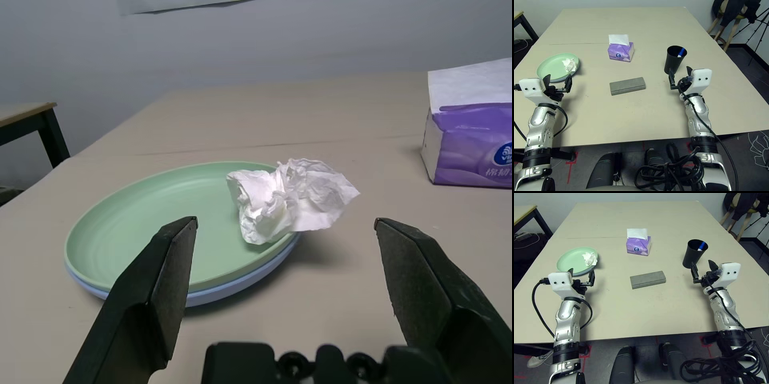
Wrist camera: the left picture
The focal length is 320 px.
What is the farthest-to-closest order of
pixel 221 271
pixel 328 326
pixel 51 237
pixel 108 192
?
pixel 108 192, pixel 51 237, pixel 221 271, pixel 328 326

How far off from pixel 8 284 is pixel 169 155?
267 millimetres

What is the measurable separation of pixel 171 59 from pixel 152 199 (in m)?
1.125

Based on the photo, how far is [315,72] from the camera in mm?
1265

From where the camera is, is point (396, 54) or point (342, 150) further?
point (396, 54)

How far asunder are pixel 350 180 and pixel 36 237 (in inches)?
12.65

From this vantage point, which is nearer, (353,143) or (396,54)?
(353,143)

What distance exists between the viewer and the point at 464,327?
7.3 cm

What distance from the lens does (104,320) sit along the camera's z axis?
69mm

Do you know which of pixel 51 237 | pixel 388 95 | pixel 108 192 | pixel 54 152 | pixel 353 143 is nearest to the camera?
pixel 51 237

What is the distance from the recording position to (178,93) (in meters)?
0.984

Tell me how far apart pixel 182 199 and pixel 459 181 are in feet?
0.883

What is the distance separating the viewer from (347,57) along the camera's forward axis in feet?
4.044

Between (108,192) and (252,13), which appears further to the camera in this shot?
(252,13)

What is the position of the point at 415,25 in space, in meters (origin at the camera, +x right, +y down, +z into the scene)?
(0.597, -0.630, 1.166)

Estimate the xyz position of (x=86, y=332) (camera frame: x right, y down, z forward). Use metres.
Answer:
(-0.106, 0.087, 0.194)

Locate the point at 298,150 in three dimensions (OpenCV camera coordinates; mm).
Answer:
(58, -61, 436)

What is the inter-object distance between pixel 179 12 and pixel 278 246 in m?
1.255

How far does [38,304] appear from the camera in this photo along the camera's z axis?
0.220 metres

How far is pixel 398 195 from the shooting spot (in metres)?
0.303

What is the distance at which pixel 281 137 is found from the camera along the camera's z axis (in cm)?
49.2

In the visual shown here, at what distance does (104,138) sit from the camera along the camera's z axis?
59.9 cm

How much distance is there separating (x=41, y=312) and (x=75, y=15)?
1368mm
